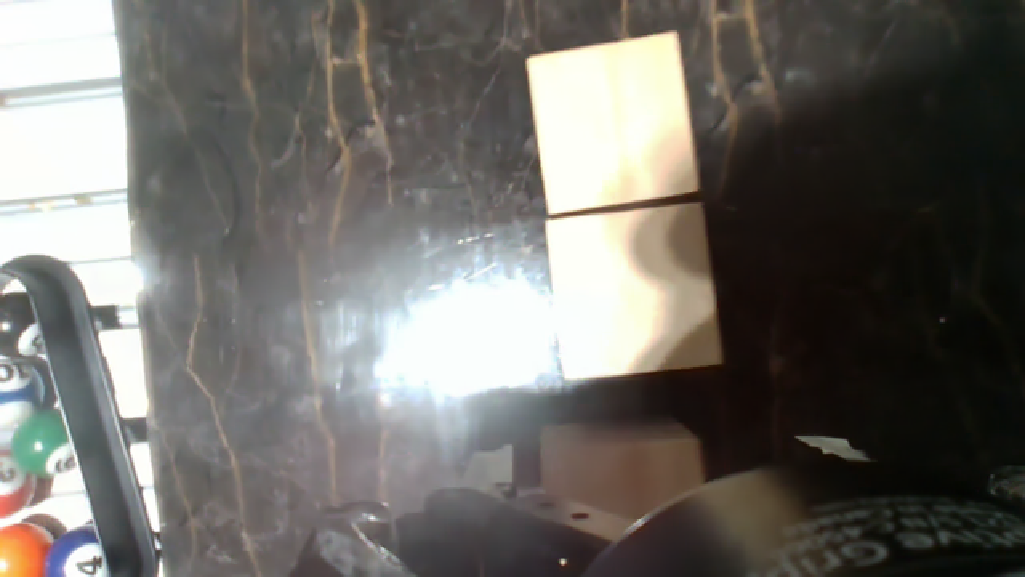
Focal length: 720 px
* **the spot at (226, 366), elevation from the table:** 0.0 centimetres
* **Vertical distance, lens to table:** 27.3 centimetres
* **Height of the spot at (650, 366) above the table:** 4.9 centimetres
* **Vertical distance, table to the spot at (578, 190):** 4.8 centimetres
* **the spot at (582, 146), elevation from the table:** 4.8 centimetres
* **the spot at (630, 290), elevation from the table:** 4.9 centimetres
